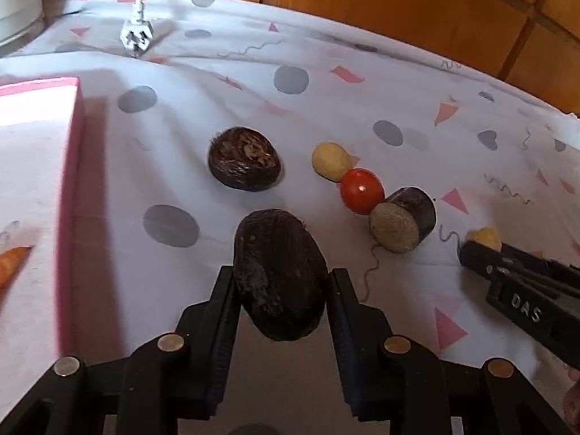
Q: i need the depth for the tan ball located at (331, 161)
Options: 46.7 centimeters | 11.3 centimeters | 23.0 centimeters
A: 23.0 centimeters
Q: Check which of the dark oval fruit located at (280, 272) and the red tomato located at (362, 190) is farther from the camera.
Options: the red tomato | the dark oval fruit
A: the red tomato
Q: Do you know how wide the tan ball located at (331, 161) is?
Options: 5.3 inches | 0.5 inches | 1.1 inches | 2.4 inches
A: 1.1 inches
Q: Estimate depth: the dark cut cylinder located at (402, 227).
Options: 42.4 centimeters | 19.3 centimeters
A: 19.3 centimeters
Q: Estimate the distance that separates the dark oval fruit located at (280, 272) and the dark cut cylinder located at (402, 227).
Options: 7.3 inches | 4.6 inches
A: 4.6 inches
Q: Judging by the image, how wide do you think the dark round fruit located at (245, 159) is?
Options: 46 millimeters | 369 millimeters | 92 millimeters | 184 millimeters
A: 46 millimeters
